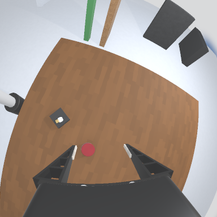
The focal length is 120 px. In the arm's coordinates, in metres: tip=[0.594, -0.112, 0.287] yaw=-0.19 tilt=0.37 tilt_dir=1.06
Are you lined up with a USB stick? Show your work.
USB stick: at (59, 120)
Going straight down, the gripper lands at: (86, 137)
Gap right in the picture ≈ -0.104 m
Gap up in the picture ≈ 0.070 m
Picture right, in the arm's axes = (cos(yaw), sin(yaw)) = (cos(-0.19), sin(-0.19)) = (0.982, -0.189)
Picture up, in the arm's axes = (-sin(yaw), cos(yaw)) = (0.189, 0.982)
Move = gap right × picture right + gap up × picture up = -0.104 × (0.982, -0.189) + 0.070 × (0.189, 0.982) = (-0.089, 0.088) m
Goal = tip + move = (0.594, -0.112) + (-0.089, 0.088) = (0.505, -0.024) m
Length of the move = √((-0.089)² + 0.088²) = 0.125 m
Lined up (within 0.02 m)? 0.125 ≥ 0.02, so no
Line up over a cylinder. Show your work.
Cylinder: at (87, 149)
Going straight down, the gripper lands at: (86, 137)
Gap right in the picture ≈ 0.004 m
Gap up in the picture ≈ -0.043 m
Picture right, in the arm's axes = (cos(yaw), sin(yaw)) = (cos(-0.19), sin(-0.19)) = (0.982, -0.189)
Picture up, in the arm's axes = (-sin(yaw), cos(yaw)) = (0.189, 0.982)
Move = gap right × picture right + gap up × picture up = 0.004 × (0.982, -0.189) + (-0.043) × (0.189, 0.982) = (-0.004, -0.043) m
Goal = tip + move = (0.594, -0.112) + (-0.004, -0.043) = (0.590, -0.155) m
Length of the move = √((-0.004)² + (-0.043)²) = 0.043 m
Lined up before the move (within 0.02 m)? 0.043 ≥ 0.02, so no
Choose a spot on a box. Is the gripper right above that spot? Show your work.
Box: at (58, 115)
Going straight down, the gripper lands at: (86, 137)
Gap right in the picture ≈ -0.113 m
Gap up in the picture ≈ 0.088 m
Picture right, in the arm's axes = (cos(yaw), sin(yaw)) = (cos(-0.19), sin(-0.19)) = (0.982, -0.189)
Picture up, in the arm's axes = (-sin(yaw), cos(yaw)) = (0.189, 0.982)
Move = gap right × picture right + gap up × picture up = -0.113 × (0.982, -0.189) + 0.088 × (0.189, 0.982) = (-0.094, 0.108) m
Goal = tip + move = (0.594, -0.112) + (-0.094, 0.108) = (0.500, -0.004) m
Length of the move = √((-0.094)² + 0.108²) = 0.143 m
Lined up (within 0.02 m)? 0.143 ≥ 0.02, so no
